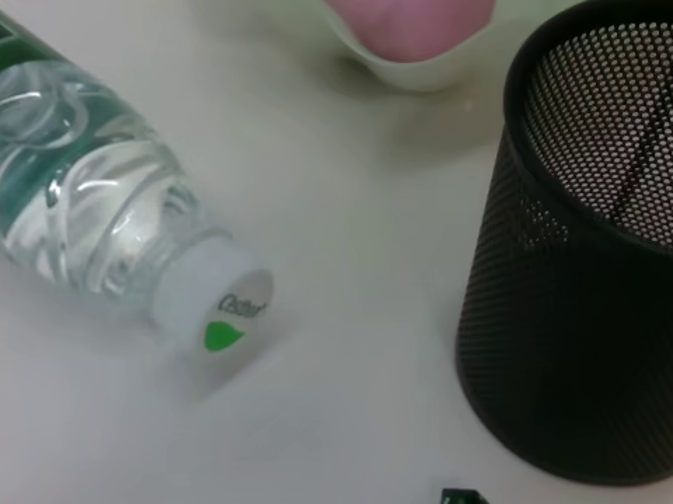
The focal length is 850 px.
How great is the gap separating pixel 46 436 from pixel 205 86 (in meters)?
0.151

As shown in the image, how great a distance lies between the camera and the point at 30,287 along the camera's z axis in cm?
27.1

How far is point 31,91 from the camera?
0.249 metres

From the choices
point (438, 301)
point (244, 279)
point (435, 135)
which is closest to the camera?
point (244, 279)

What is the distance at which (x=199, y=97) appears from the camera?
0.327 metres

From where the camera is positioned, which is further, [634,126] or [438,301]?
[438,301]

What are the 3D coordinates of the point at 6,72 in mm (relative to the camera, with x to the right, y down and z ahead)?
(-98, -53, 253)

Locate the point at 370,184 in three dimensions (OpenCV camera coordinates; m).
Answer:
(0.012, -0.024, 0.300)

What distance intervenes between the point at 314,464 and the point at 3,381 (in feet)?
0.313

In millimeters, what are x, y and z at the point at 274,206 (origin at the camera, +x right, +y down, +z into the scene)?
(-22, -16, 294)

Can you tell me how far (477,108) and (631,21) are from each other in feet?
0.397

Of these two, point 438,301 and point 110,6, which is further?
point 110,6

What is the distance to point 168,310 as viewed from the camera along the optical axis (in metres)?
0.224

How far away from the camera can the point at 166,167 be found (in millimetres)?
245

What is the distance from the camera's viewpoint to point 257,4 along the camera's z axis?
0.359 metres

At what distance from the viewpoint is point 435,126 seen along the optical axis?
1.044 ft

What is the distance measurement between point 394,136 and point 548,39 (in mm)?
124

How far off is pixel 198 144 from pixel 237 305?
10.4 centimetres

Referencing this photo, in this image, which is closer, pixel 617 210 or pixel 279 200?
pixel 617 210

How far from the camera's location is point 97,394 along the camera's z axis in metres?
0.249

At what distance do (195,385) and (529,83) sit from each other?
0.130 metres

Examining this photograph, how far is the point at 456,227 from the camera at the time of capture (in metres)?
0.289

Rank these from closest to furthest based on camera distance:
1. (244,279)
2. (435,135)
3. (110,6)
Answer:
(244,279)
(435,135)
(110,6)
